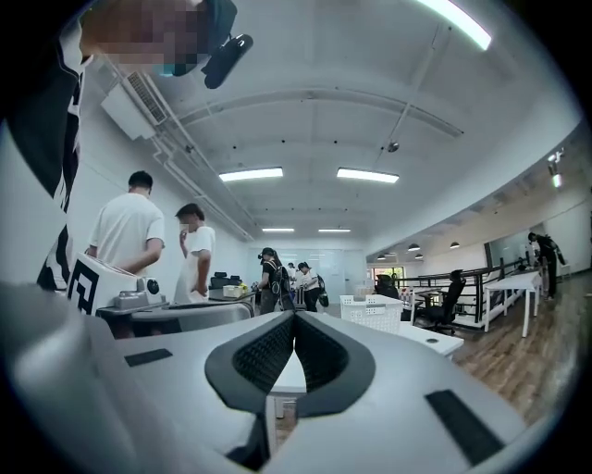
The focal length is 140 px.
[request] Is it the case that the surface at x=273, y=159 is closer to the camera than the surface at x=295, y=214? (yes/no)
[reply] Yes
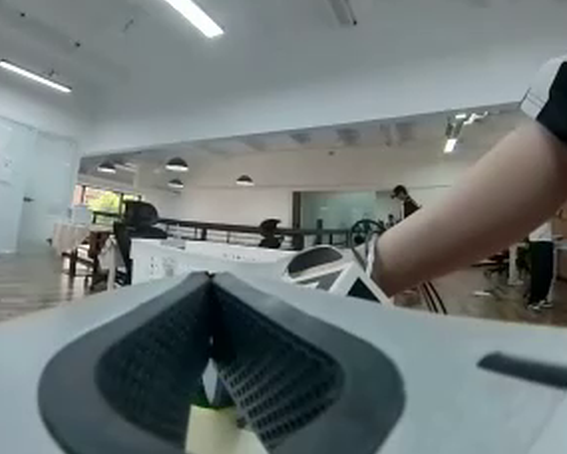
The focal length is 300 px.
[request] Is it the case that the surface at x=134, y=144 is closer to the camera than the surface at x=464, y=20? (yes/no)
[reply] No
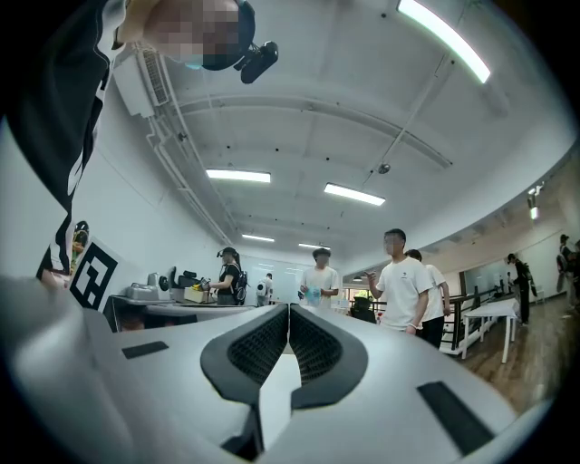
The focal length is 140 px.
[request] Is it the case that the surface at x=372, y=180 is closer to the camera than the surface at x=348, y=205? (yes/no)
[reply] Yes
